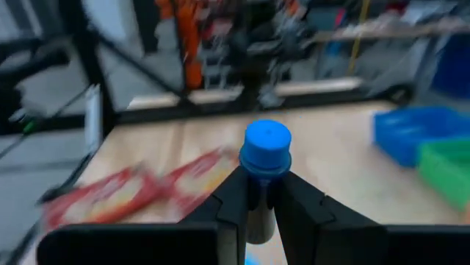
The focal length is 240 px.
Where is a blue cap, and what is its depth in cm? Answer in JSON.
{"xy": [266, 147], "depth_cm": 8.1}
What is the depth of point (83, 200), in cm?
36.1
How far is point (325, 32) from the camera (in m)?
1.985
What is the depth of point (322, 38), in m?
2.004
